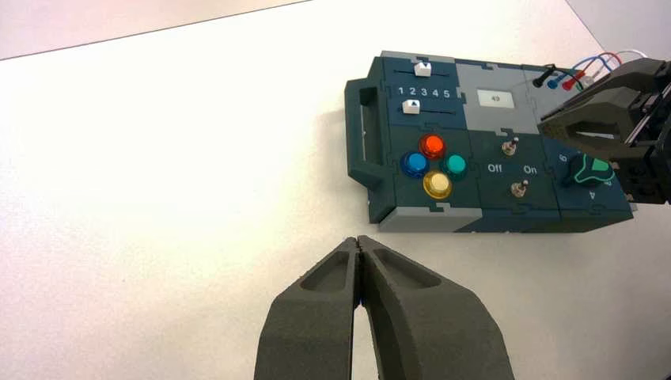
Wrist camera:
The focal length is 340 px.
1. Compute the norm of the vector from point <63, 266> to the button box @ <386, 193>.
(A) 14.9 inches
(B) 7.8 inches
A
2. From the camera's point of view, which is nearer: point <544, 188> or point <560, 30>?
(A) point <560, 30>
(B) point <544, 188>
B
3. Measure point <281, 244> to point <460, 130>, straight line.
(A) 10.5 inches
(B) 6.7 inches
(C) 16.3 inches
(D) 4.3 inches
A
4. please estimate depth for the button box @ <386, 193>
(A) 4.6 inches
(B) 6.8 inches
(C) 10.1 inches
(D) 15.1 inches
D
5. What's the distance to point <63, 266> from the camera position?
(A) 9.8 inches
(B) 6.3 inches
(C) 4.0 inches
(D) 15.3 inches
D
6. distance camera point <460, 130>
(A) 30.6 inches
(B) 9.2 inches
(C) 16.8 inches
C
